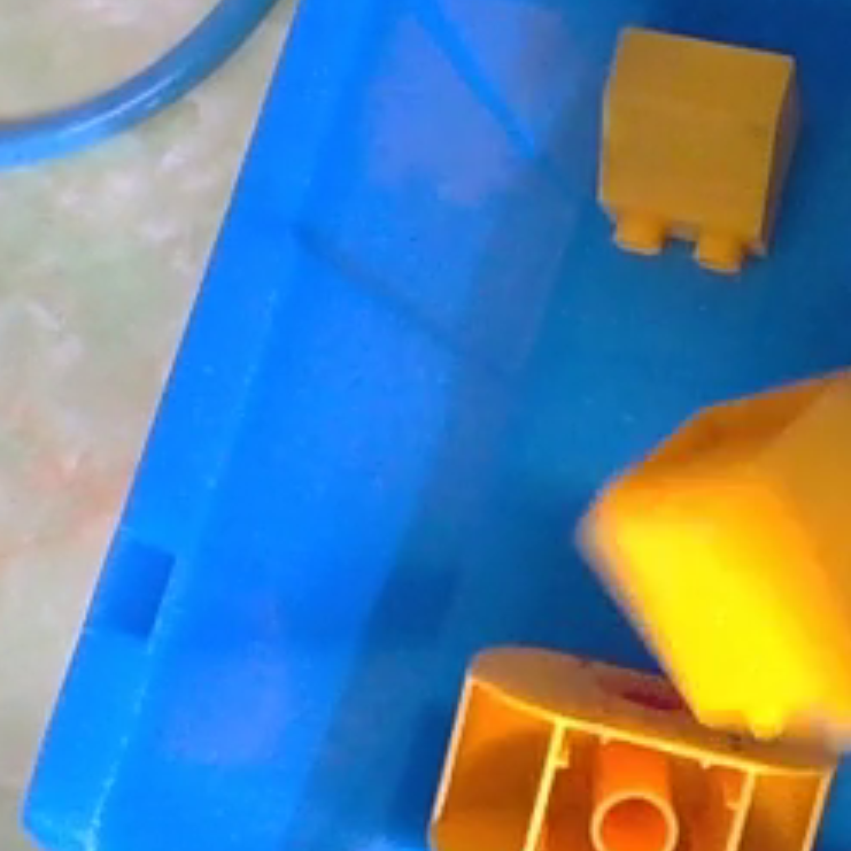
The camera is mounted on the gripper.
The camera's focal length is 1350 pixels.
<question>Would a ruler show the yellow brick at (694, 115) as wider than 2 inches? Answer yes or no.</question>
<answer>no</answer>
<question>Please report the distance between the lens and the yellow brick at (694, 115). (Unit: inches) Round it. Leave out the unit.</question>
<answer>10</answer>
